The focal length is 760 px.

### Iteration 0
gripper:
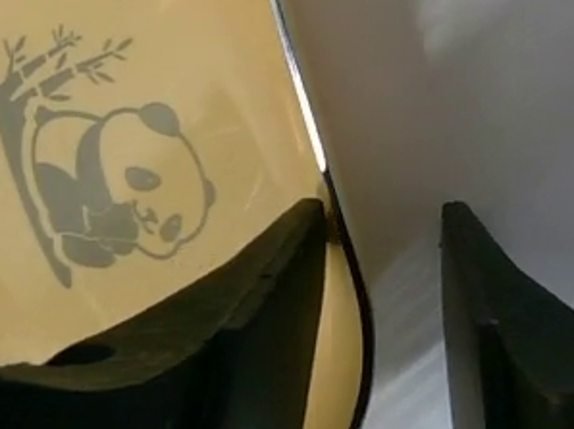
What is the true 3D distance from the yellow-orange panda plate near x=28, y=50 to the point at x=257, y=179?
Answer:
6 centimetres
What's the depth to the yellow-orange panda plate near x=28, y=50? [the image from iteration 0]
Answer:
17 centimetres
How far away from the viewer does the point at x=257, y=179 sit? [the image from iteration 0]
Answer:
16 centimetres

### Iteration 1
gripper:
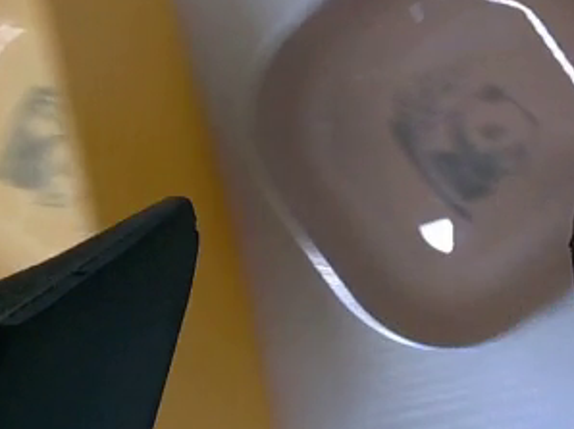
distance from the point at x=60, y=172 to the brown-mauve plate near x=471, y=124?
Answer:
19 centimetres
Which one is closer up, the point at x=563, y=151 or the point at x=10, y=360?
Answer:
The point at x=10, y=360
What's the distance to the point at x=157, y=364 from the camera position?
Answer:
14 centimetres
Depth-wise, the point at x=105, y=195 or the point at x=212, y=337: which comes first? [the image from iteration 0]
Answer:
The point at x=212, y=337
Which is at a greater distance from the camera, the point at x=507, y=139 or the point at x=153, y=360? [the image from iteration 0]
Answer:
The point at x=507, y=139

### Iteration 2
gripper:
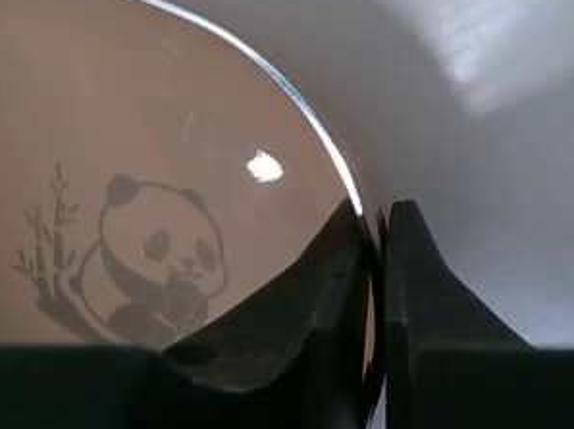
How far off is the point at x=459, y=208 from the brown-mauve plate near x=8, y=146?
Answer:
10 centimetres
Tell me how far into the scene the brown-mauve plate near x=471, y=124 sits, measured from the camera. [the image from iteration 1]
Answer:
30 centimetres

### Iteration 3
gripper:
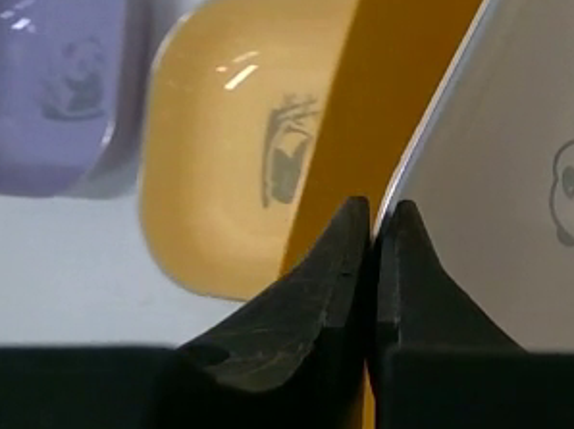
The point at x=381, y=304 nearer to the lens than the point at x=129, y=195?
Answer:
Yes
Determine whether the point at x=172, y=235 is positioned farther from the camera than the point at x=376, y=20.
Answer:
Yes
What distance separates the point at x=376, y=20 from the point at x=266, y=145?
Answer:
16 centimetres
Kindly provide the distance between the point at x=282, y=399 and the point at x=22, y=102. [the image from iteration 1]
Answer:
18 centimetres
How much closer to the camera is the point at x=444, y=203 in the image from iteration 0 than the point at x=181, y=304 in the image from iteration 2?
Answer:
3 centimetres
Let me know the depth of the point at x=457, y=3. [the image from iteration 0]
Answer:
13 centimetres
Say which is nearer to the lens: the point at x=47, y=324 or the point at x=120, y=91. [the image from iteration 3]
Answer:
The point at x=120, y=91
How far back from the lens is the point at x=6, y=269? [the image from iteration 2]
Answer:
19 centimetres
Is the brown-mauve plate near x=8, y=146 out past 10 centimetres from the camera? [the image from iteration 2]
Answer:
Yes
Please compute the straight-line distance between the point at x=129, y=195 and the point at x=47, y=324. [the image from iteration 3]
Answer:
9 centimetres
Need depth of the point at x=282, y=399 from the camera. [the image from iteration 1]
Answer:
33 centimetres
